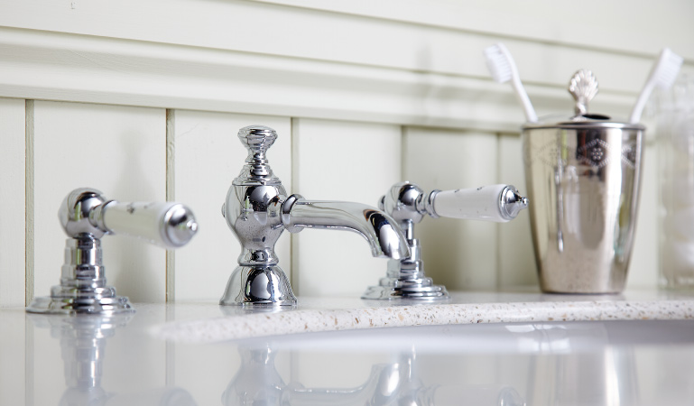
**I'd like the distance from the camera to the toothbrush near (507, 73). (Unit: cm) Answer in JSON.**
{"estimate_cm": 82.4}

**check: width of the metal cup < 20 cm? Answer in JSON.**
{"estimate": true}

**Sanity check: how long is the faucet finial cap near (256, 155) really, in cm? Answer in JSON.**
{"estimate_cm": 3.4}

**longest dimension the metal cup
(Unit: cm) Answer in JSON.**
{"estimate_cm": 14.8}

**So how far away from us is the faucet finial cap near (256, 155) in this picture, in cm? Answer in JSON.**
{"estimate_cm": 69.8}

**What's the camera depth reading for the metal cup, in cm? Answer in JSON.**
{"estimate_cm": 78.7}

